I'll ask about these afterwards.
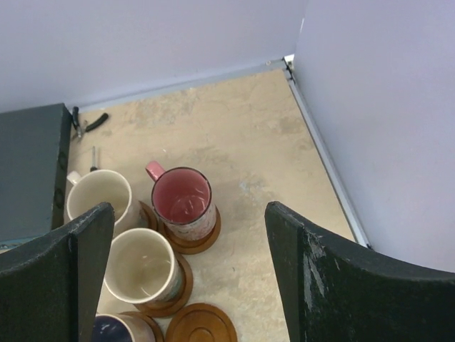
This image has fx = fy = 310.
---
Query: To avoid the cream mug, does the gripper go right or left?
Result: right
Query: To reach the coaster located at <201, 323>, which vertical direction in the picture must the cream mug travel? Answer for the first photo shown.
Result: down
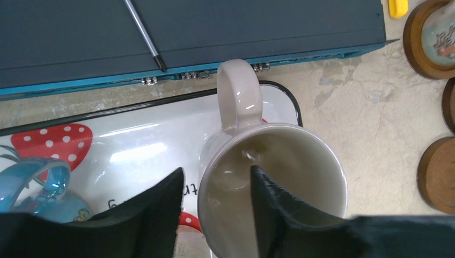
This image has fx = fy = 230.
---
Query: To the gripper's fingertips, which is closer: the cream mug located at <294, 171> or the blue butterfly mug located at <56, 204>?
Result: cream mug
